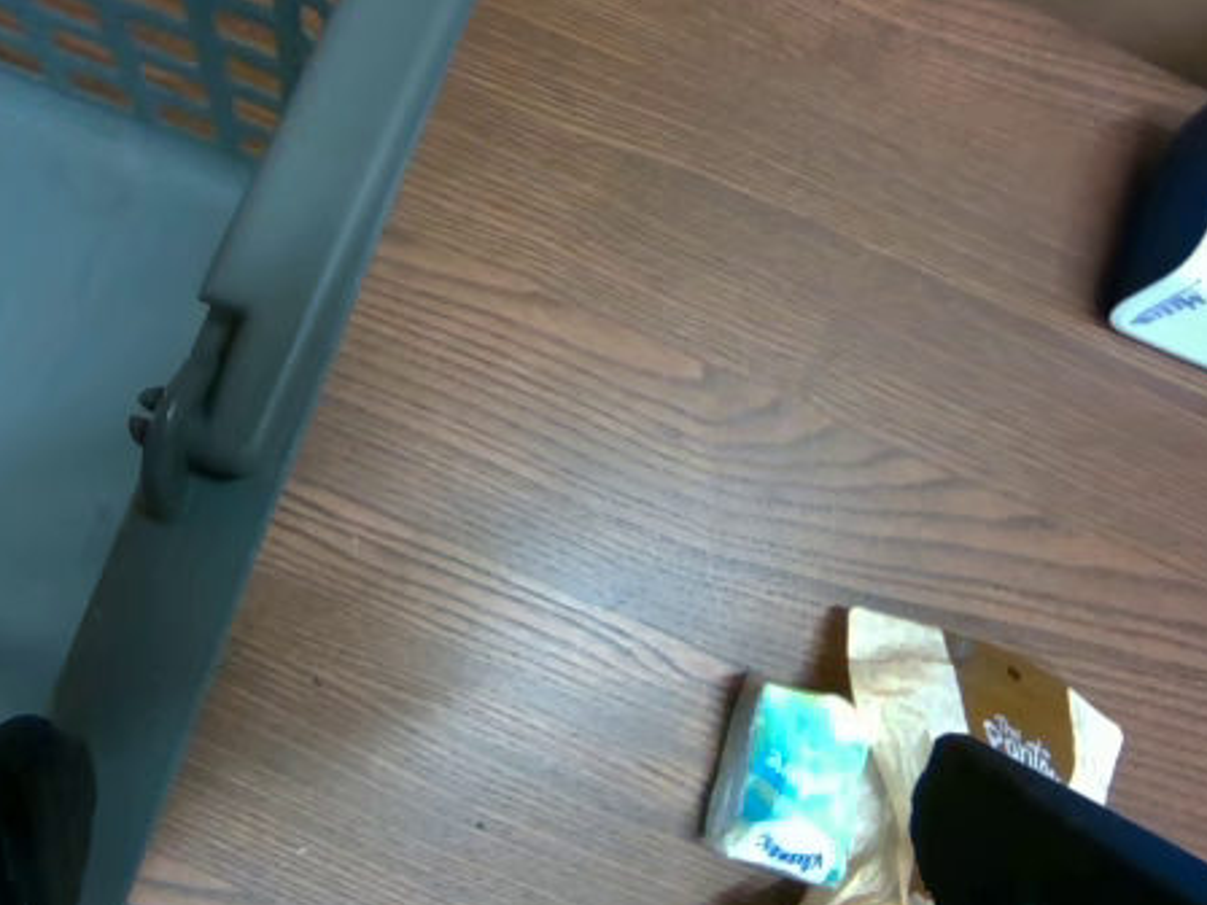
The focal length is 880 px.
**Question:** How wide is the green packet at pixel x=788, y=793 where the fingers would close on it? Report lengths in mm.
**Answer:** About 55 mm.

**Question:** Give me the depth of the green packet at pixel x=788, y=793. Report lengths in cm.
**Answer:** Looks like 34.9 cm.

